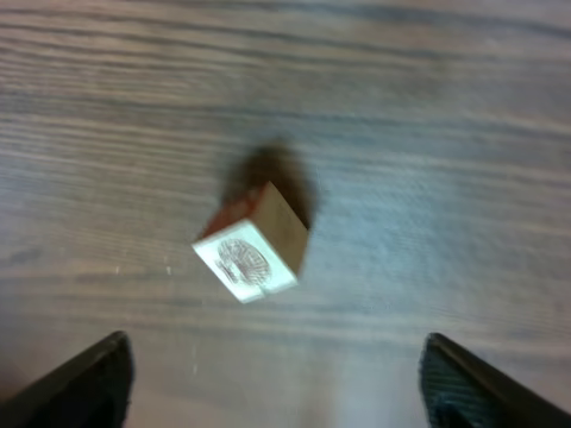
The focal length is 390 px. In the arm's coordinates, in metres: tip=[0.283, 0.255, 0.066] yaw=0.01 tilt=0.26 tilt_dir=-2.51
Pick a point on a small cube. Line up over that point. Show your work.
Small cube: at (250, 244)
Going straight down, the gripper lands at: (314, 202)
Error right in the picture ~ -0.018 m
Error up in the picture ~ -0.002 m
Picture right, in the arm's axes = (cos(yaw), sin(yaw)) = (cos(0.01), sin(0.01)) = (1.000, 0.010)
Picture up, in the arm's axes = (-sin(yaw), cos(yaw)) = (-0.010, 1.000)
Move = error right * picture right + error up * picture up = -0.018 * (1.000, 0.010) + (-0.002) * (-0.010, 1.000) = (-0.018, -0.002) m
New position = tip + move = (0.283, 0.255) + (-0.018, -0.002) = (0.265, 0.253) m
Length of the move = sqrt((-0.018)**2 + (-0.002)**2) = 0.018 m
Already lined up (within 0.02 m)? 0.018 < 0.02, so yes
